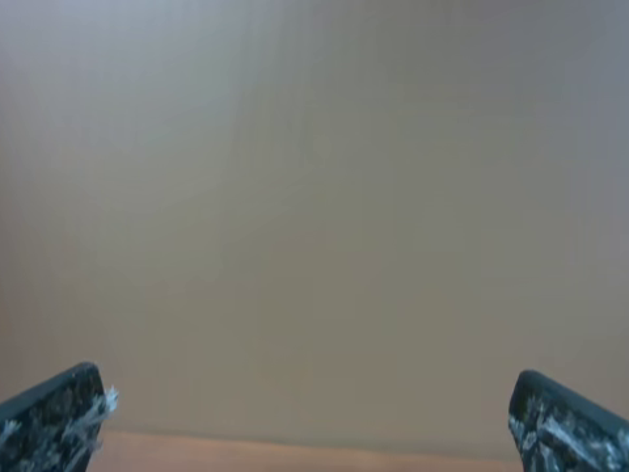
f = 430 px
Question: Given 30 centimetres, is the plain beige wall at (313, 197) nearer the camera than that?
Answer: no

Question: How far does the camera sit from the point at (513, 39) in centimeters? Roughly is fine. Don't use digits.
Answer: sixty-one centimetres

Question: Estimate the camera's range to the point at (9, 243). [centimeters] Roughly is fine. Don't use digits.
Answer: sixty-one centimetres

